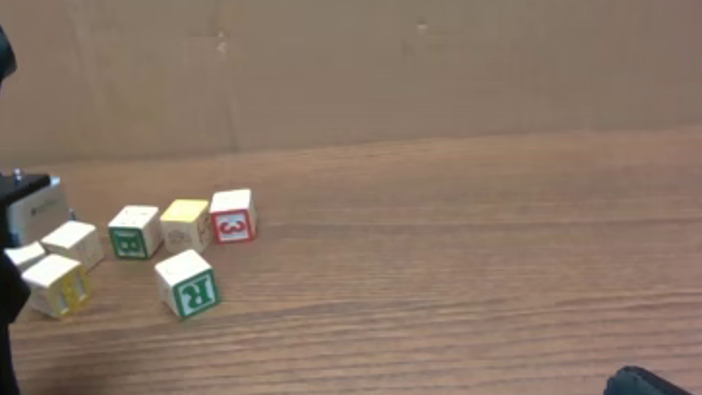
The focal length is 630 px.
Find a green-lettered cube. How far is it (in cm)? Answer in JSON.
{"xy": [188, 285], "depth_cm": 40.6}
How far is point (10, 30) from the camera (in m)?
0.628
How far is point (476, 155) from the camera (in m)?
0.574
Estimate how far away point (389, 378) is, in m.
0.343
